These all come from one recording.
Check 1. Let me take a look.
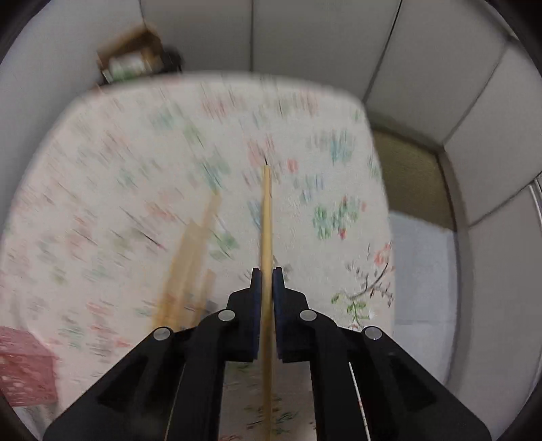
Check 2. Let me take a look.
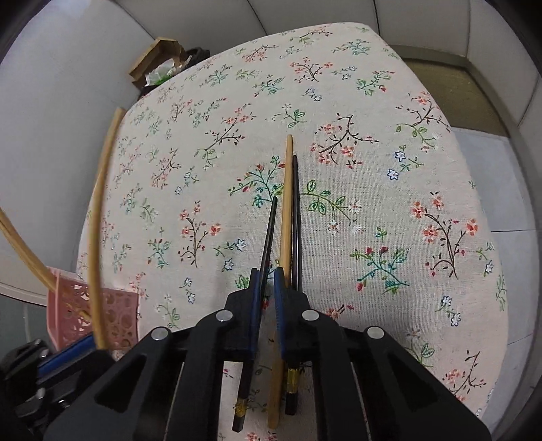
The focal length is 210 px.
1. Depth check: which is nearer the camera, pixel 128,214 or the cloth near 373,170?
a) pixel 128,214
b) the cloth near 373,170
b) the cloth near 373,170
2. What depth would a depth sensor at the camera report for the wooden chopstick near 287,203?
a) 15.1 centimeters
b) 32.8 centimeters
a) 15.1 centimeters
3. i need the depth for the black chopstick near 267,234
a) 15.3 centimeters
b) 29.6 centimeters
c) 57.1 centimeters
a) 15.3 centimeters
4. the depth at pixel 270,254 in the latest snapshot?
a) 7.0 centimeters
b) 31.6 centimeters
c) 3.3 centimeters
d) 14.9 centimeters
d) 14.9 centimeters
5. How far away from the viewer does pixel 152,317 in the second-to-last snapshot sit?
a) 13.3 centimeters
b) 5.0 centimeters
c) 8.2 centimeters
a) 13.3 centimeters
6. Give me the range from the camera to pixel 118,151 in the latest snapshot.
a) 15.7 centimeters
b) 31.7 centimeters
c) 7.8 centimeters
b) 31.7 centimeters
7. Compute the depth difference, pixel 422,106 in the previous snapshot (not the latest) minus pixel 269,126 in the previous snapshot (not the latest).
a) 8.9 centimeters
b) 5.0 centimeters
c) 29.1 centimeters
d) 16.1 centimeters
c) 29.1 centimeters
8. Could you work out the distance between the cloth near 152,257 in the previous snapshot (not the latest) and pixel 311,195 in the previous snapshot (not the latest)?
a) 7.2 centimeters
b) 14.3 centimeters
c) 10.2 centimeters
b) 14.3 centimeters
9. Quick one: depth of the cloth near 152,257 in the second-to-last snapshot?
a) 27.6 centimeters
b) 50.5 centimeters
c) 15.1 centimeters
c) 15.1 centimeters
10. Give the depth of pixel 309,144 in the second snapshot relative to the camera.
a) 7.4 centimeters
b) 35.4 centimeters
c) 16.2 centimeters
c) 16.2 centimeters
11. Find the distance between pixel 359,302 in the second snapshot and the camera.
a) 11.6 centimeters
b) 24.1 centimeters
a) 11.6 centimeters
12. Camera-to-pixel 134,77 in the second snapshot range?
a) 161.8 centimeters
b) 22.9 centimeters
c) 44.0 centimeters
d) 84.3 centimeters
c) 44.0 centimeters
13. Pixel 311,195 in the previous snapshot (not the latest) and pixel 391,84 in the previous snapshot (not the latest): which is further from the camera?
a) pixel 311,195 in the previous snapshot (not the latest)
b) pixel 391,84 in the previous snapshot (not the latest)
b) pixel 391,84 in the previous snapshot (not the latest)
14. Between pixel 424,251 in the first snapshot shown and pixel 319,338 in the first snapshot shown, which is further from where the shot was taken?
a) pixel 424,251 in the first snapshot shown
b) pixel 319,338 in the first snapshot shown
a) pixel 424,251 in the first snapshot shown
